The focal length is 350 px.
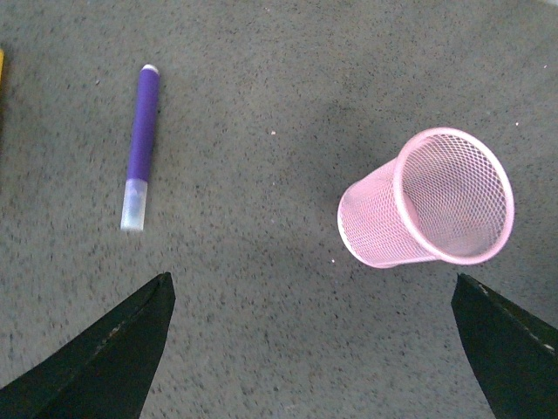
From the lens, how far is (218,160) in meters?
0.282

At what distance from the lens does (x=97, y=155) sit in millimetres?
259

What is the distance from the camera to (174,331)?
24.2 cm

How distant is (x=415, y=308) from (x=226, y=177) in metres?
0.193

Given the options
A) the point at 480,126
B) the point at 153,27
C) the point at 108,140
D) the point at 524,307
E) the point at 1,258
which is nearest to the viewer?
the point at 1,258

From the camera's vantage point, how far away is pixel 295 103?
0.314 m

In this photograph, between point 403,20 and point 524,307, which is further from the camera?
point 403,20

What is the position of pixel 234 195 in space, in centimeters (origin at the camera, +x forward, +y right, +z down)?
(27.8, -3.5, -1.5)

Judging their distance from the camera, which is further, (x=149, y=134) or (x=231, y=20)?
(x=231, y=20)

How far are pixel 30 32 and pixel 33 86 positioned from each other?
4.7 cm

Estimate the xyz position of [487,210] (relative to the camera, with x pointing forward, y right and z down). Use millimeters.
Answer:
(237, 143, -2)

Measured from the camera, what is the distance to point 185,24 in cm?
30.6

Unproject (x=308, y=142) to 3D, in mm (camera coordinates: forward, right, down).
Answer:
(307, 26, -63)

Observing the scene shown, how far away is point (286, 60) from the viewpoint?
0.324 meters

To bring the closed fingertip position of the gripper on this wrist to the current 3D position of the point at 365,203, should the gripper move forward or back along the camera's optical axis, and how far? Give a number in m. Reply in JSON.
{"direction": "forward", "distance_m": 0.151}

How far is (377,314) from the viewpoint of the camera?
11.17 inches

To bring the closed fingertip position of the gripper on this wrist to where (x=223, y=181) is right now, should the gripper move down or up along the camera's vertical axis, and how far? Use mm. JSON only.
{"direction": "up", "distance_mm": 48}

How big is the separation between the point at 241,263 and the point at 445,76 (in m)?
0.299

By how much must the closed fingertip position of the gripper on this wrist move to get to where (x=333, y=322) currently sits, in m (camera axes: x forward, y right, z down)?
(0.171, 0.034, 0.063)

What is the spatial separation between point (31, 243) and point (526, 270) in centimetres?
42.2

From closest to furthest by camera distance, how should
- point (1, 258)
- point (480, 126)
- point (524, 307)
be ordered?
point (1, 258)
point (524, 307)
point (480, 126)

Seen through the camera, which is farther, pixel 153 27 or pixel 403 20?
pixel 403 20

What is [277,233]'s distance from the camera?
0.916 feet

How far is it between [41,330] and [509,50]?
54.2 cm

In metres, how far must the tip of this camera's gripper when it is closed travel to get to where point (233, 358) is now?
0.172

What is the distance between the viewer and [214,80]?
30.0 cm
